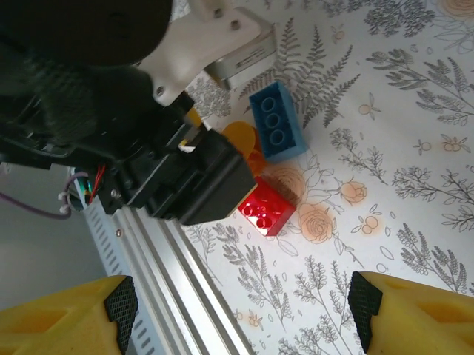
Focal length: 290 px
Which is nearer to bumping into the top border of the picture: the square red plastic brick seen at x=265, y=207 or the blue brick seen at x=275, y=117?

The blue brick

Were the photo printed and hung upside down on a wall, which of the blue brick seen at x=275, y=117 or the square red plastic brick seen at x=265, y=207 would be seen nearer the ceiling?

The square red plastic brick

